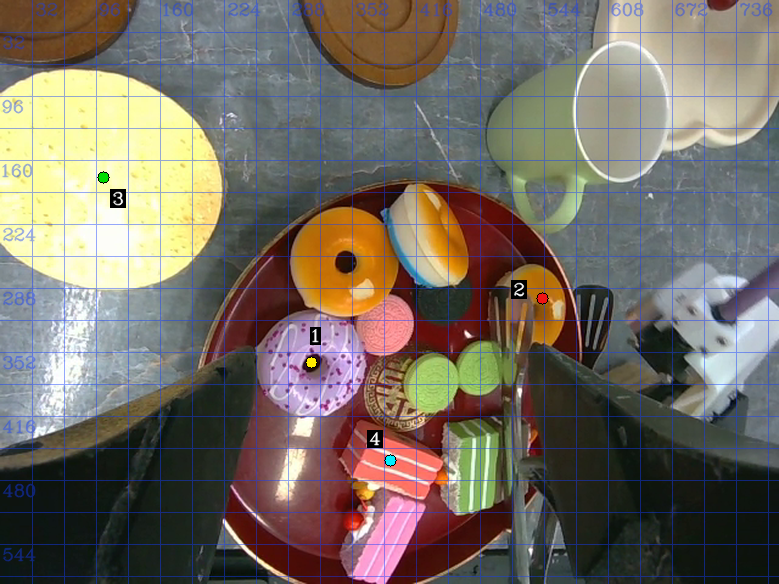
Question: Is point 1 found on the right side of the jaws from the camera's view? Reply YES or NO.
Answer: NO

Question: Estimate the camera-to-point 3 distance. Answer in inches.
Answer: About 9.1 inches

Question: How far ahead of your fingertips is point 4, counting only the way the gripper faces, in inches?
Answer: About 1.8 inches

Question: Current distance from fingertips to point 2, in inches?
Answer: About 9.5 inches

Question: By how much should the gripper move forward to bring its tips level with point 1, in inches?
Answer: About 3.4 inches

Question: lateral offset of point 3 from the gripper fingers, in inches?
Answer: Left 5.5 inches

